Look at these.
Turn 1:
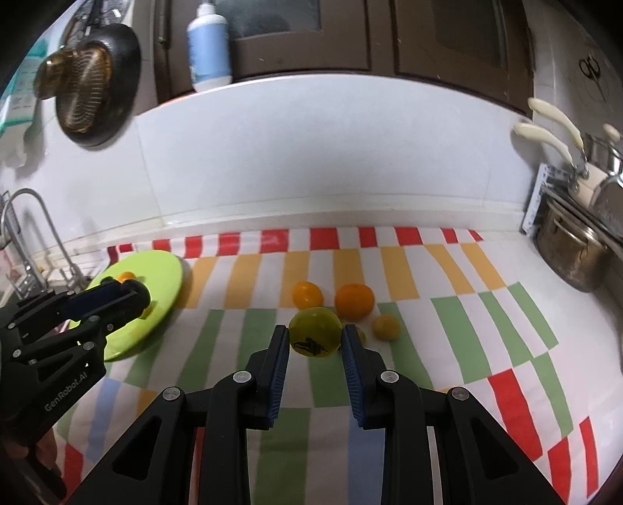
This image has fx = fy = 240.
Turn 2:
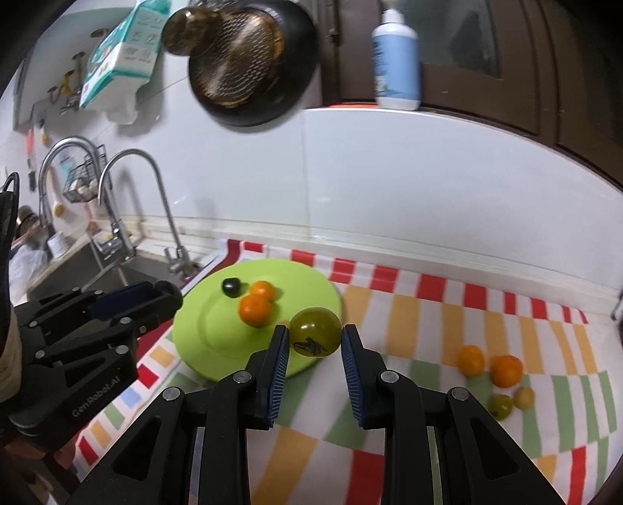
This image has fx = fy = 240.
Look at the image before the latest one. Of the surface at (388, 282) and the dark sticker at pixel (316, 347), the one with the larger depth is the surface at (388, 282).
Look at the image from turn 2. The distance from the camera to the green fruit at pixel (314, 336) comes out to 12 cm.
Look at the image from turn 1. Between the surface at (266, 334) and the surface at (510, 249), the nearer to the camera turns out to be the surface at (266, 334).
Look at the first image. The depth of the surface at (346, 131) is 29 cm.
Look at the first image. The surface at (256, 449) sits 14 cm from the camera.
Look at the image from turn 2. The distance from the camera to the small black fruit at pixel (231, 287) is 32 cm.
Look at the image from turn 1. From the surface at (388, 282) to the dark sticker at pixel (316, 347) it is 19 cm.
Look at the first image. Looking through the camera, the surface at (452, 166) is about 32 cm away.
